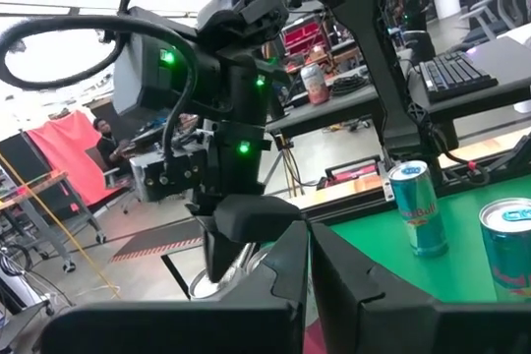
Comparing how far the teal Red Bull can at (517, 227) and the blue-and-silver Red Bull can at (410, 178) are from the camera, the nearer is the teal Red Bull can.
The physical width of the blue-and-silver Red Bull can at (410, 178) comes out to 4.9 cm.
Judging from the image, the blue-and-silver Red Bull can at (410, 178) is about 14.2 cm long.
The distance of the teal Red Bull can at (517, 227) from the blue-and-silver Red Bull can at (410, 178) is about 15.6 cm.
